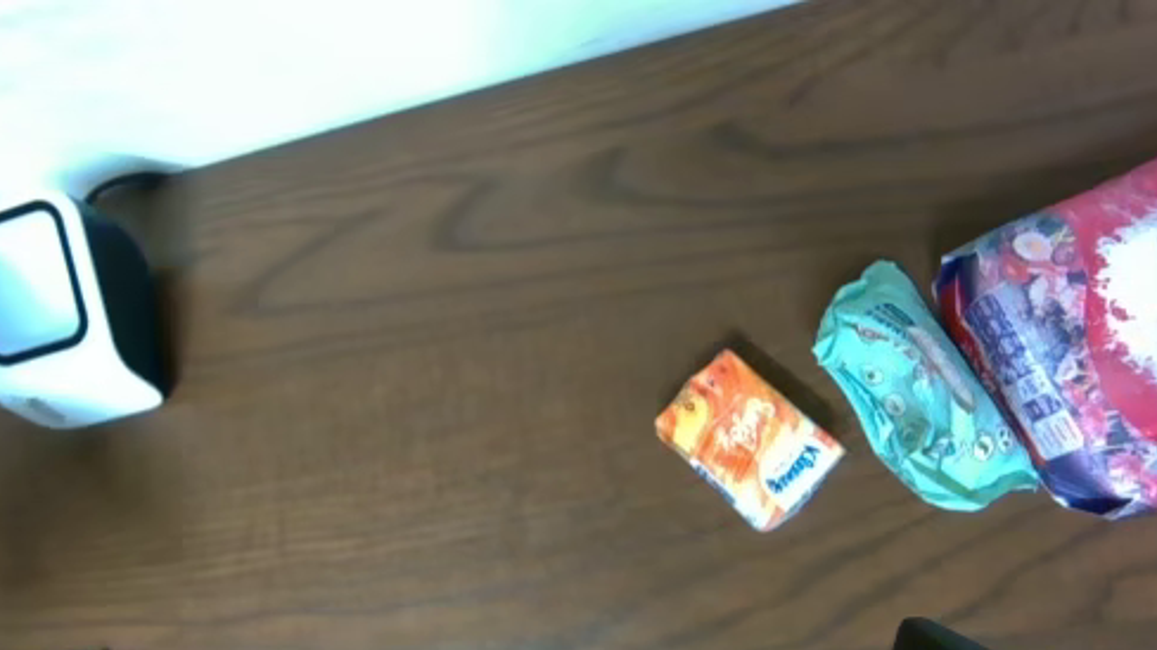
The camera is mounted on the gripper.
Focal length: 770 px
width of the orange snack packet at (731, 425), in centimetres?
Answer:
5.2 centimetres
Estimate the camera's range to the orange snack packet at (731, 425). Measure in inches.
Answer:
14.3 inches
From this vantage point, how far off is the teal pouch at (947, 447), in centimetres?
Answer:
32.8 centimetres
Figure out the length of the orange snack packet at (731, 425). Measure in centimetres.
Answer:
7.6 centimetres
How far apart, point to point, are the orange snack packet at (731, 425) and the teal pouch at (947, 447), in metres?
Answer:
0.089 metres
